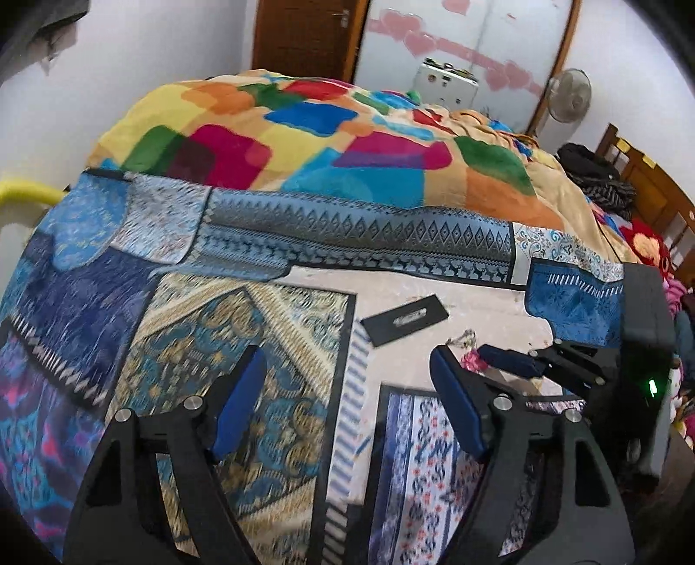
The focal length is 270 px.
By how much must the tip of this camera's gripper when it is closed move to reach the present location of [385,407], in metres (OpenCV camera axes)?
(0.026, 0.050, 0.032)

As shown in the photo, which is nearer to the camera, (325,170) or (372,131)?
(325,170)

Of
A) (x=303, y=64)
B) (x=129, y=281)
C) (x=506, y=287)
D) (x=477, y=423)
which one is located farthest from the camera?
(x=303, y=64)

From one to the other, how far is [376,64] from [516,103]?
113.2 cm

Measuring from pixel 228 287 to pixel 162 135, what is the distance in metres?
0.306

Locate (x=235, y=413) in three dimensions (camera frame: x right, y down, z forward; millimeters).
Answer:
(-38, 45, 76)

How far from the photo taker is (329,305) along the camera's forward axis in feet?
0.678

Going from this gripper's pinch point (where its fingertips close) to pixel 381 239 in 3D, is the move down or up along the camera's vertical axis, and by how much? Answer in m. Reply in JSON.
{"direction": "up", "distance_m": 0.078}

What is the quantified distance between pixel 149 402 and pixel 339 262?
23.3 cm

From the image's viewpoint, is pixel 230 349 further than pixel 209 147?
No

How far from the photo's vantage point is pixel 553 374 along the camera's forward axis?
134 mm

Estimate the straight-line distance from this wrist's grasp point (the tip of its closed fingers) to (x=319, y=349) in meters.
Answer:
0.058

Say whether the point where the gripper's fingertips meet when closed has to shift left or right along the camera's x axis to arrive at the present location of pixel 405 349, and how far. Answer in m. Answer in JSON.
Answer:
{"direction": "right", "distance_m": 0.043}

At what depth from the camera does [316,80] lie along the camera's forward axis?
0.605 meters

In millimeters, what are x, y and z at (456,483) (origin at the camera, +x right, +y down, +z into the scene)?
(74, 137, 131)

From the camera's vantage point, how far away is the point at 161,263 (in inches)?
11.07

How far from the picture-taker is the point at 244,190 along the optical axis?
31.2cm

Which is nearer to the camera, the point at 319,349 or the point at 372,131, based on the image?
the point at 319,349

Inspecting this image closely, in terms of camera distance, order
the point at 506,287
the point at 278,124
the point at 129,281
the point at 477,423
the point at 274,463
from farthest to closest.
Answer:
the point at 278,124, the point at 506,287, the point at 129,281, the point at 274,463, the point at 477,423

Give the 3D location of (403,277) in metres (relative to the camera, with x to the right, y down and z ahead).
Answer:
(0.064, -0.004, 0.297)

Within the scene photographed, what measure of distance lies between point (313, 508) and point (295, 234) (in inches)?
10.23

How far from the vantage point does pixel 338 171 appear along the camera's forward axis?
0.298 m

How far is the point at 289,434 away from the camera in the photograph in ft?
0.472

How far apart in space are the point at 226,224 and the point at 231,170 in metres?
0.085

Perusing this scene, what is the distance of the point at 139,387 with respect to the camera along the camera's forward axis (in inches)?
5.51

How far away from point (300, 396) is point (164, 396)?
10.0 cm

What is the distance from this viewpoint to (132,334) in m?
0.164
